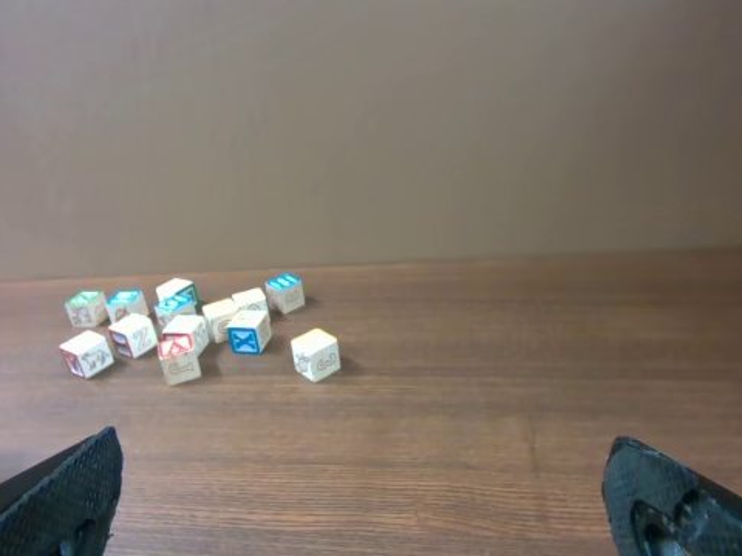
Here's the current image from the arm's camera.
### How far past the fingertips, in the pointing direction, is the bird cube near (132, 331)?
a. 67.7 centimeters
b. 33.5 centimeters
b

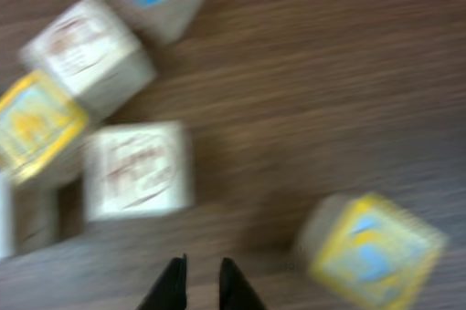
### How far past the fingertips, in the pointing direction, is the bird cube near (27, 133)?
2.8 centimeters.

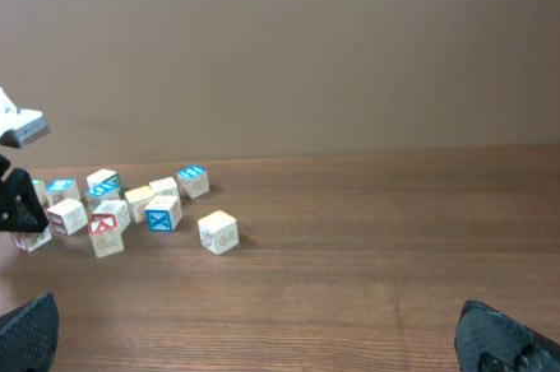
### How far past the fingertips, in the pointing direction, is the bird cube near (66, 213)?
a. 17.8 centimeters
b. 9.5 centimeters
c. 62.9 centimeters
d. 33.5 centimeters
d

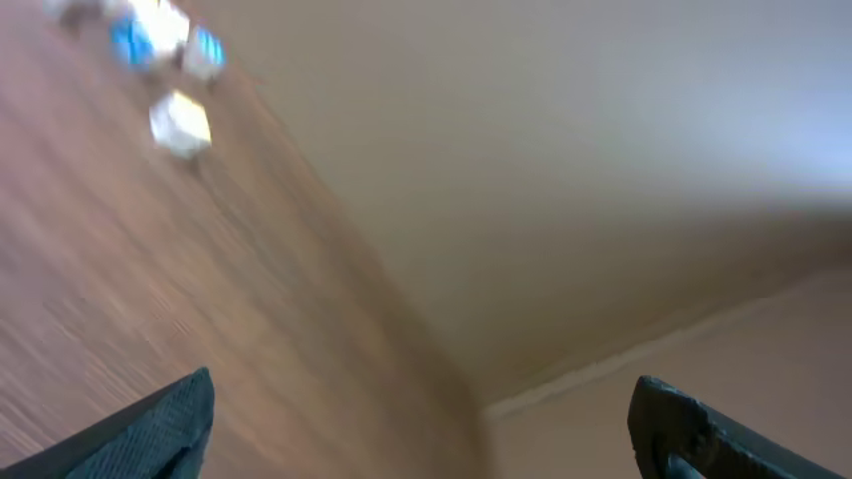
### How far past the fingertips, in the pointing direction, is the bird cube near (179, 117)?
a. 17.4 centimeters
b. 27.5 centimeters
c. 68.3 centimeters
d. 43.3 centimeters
b

